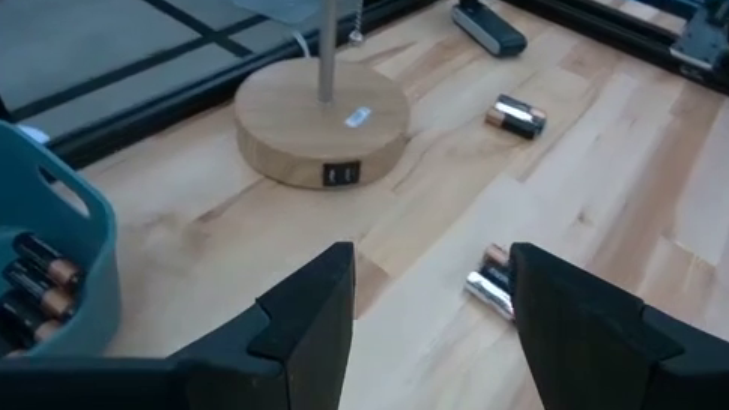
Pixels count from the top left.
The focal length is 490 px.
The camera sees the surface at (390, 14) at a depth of 0.565 m.
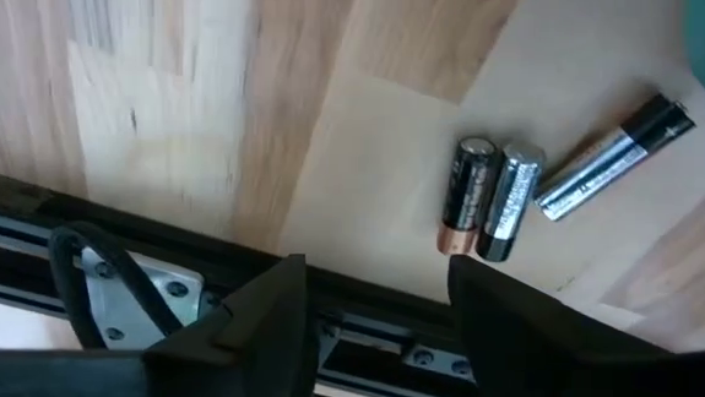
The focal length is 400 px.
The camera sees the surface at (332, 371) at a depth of 0.202 m.
